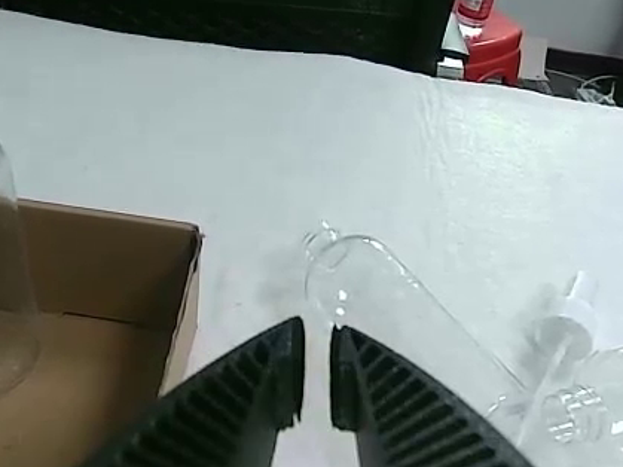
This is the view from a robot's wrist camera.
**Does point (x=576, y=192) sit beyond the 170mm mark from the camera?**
yes

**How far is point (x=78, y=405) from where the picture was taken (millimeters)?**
231

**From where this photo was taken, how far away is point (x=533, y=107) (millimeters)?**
445

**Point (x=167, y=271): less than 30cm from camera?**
yes

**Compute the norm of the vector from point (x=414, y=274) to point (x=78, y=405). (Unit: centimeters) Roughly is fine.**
15

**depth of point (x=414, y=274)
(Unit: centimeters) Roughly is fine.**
31

